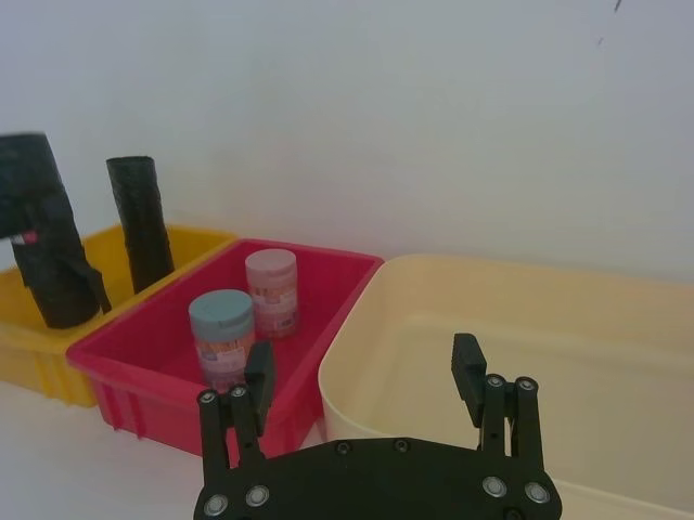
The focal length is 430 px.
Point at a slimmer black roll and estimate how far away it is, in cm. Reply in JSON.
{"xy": [140, 222], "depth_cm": 43.4}
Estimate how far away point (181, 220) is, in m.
0.588
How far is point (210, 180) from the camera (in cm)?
54.7
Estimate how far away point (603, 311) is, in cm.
39.4
